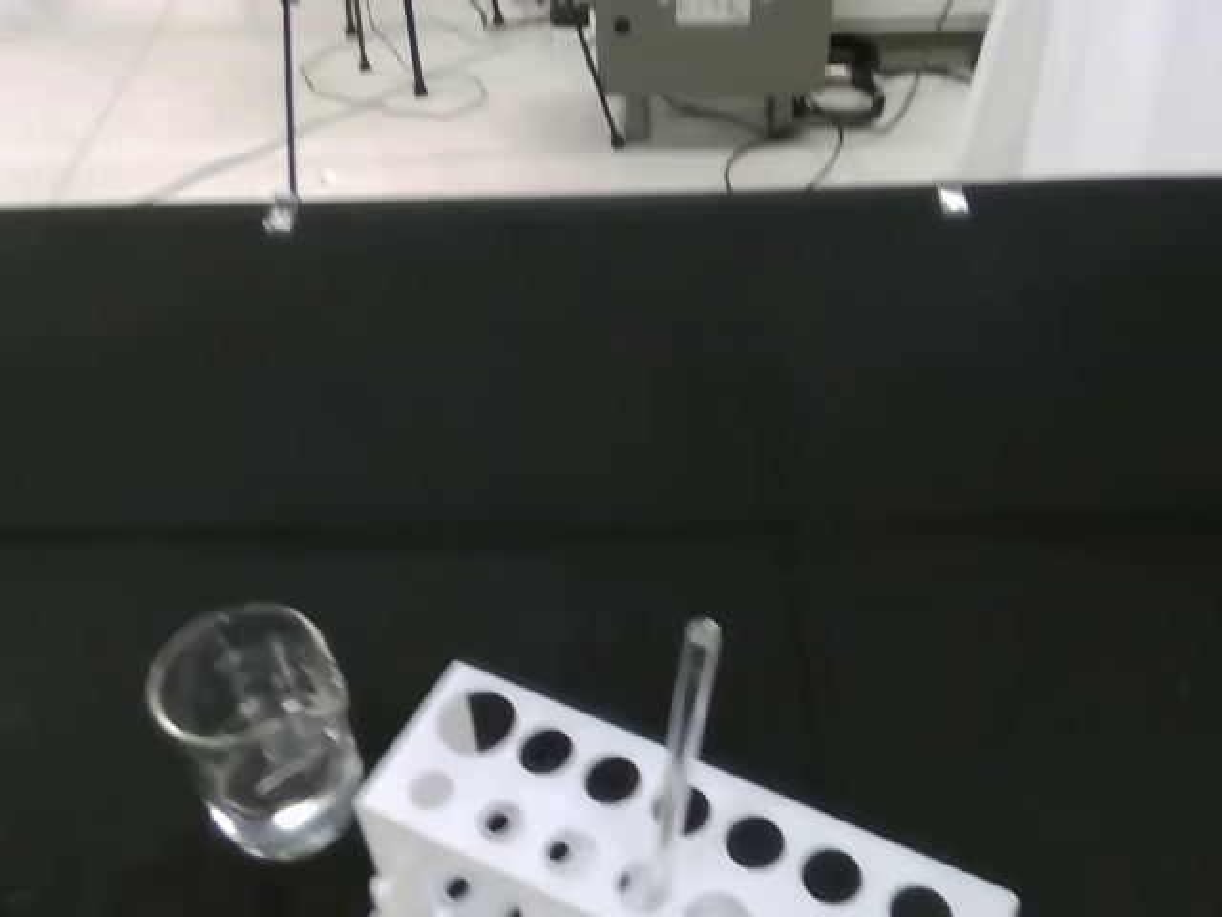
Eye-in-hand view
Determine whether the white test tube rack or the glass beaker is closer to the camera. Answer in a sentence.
Between the white test tube rack and the glass beaker, the one that comes first in depth is the white test tube rack.
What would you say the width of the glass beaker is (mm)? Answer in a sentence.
The real-world width of the glass beaker is close to 68 mm.
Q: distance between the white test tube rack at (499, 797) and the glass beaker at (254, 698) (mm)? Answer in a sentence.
distance from the white test tube rack at (499, 797) to the glass beaker at (254, 698) is roughly 147 mm
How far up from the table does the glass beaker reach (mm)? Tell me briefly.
The glass beaker stands 96 mm high.
